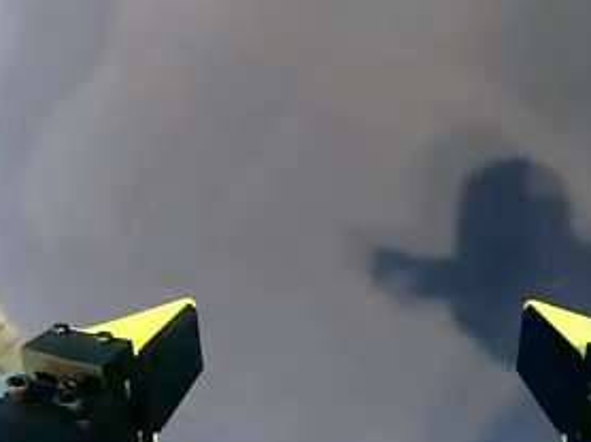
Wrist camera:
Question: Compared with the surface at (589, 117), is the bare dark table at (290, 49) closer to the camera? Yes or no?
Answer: No

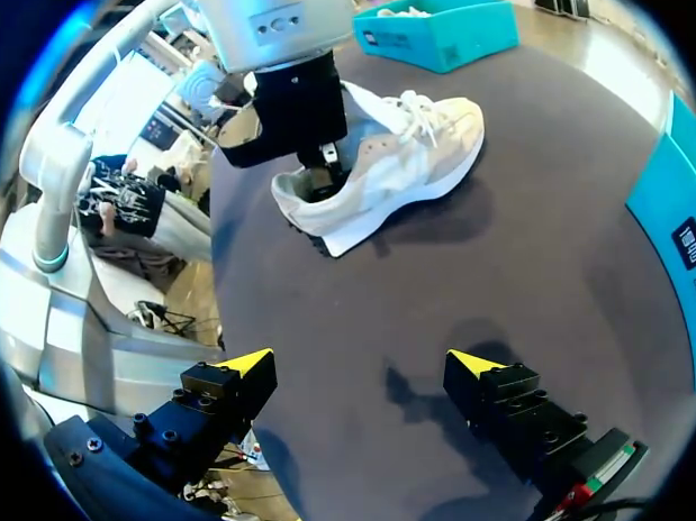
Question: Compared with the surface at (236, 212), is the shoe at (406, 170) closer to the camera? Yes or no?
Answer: Yes

